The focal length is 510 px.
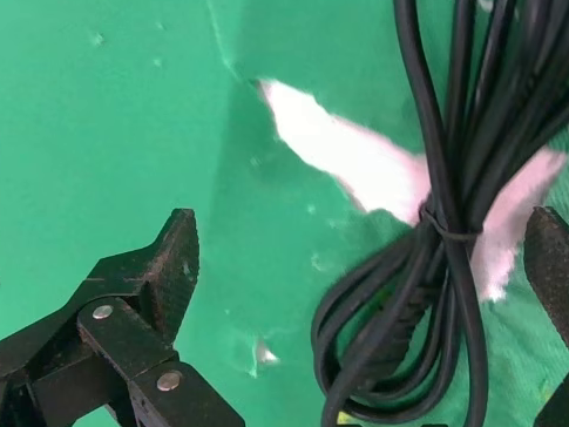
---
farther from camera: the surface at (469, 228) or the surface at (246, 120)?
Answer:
the surface at (246, 120)
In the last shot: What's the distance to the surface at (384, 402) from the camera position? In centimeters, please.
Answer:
Estimated at 19.3 cm.
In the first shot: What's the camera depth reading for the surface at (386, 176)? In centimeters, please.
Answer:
Close to 18.0 cm.
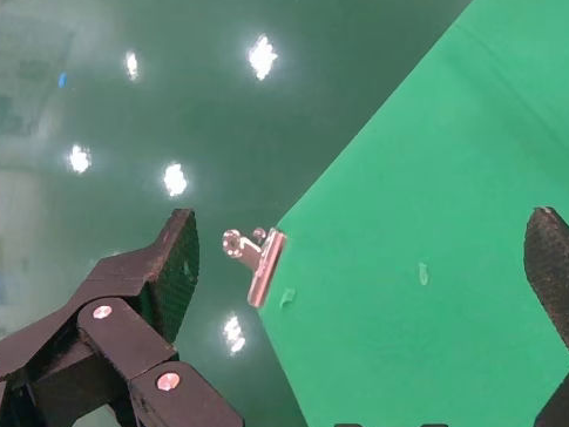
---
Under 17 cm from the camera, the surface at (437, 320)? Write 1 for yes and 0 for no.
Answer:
0
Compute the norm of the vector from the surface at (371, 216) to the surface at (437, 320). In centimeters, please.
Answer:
I get 8.6 cm.
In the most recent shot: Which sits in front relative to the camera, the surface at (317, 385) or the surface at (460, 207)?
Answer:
The surface at (460, 207) is closest.
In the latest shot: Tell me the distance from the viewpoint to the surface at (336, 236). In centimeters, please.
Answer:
38.9 cm from the camera.
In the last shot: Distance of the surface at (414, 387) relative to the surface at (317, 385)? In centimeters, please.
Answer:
Just about 9.2 cm.
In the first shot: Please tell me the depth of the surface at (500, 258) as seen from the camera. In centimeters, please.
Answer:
Somewhere near 17.2 cm.
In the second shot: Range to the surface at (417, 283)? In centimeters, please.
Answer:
Depth: 33.8 cm.
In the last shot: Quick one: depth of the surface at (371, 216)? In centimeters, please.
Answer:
About 36.4 cm.
